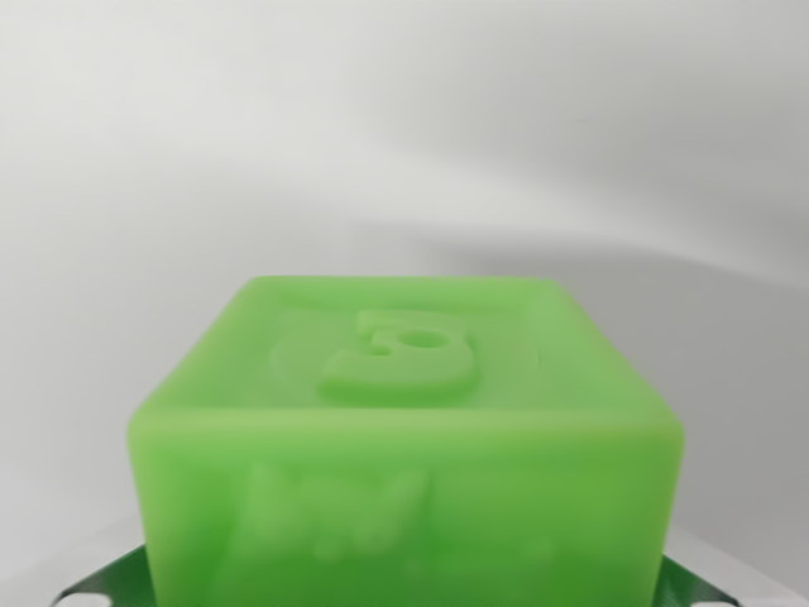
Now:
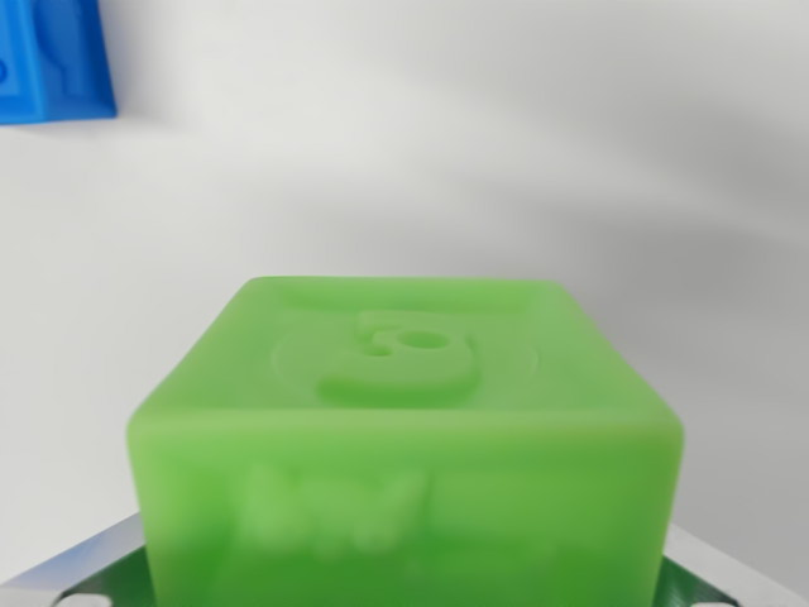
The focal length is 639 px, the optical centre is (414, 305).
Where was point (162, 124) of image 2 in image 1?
out of view
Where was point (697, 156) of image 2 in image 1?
out of view
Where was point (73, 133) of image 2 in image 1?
out of view
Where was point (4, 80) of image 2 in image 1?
out of view
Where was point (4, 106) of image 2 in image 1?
out of view
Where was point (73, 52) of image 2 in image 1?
out of view
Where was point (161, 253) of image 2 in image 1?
out of view
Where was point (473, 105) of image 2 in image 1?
out of view
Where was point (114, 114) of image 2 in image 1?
out of view
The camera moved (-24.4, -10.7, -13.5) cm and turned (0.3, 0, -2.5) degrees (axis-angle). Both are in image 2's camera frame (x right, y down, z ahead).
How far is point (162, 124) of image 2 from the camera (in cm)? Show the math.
In image 1: out of view, so can't triangulate
Depth ~ 25.6 cm
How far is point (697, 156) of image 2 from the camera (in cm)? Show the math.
In image 1: out of view, so can't triangulate
Depth ~ 25.5 cm
